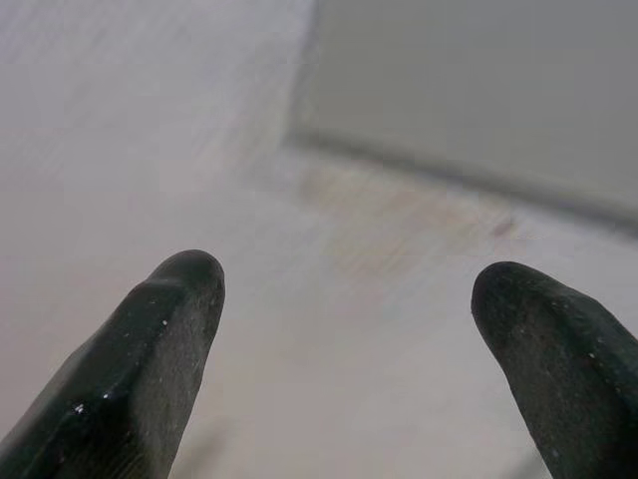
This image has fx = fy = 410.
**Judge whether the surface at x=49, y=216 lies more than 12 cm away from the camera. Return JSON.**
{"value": true}

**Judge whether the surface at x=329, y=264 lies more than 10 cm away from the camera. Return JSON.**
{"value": true}

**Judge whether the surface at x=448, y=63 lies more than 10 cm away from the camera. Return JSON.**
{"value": true}

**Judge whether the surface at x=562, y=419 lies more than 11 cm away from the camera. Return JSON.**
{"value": false}

